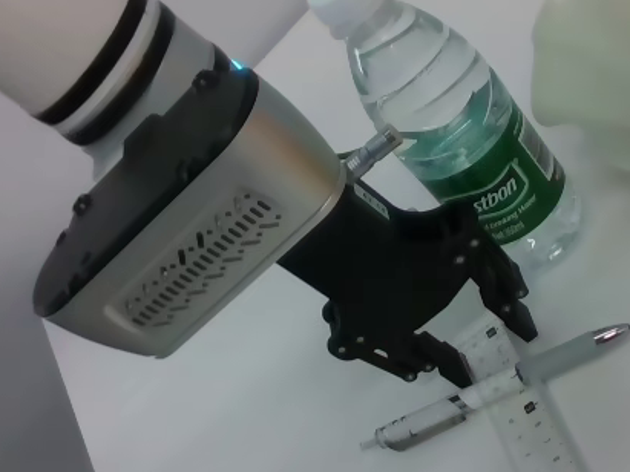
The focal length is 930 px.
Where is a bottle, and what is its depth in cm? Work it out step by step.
Location: (423, 81)
Opposite edges: (404, 143), (494, 72)
Size in the image = √((494 - 404)² + (143 - 72)²) = 115 px
True size ≈ 5.2 cm
Distance from the camera = focal length × true size / size in the image = 930 × 5.2 / 115 = 42.1 cm
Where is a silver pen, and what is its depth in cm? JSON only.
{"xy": [400, 434], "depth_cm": 45.7}
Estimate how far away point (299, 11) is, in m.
0.855
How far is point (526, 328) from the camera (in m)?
0.431
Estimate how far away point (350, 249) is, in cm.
34.8
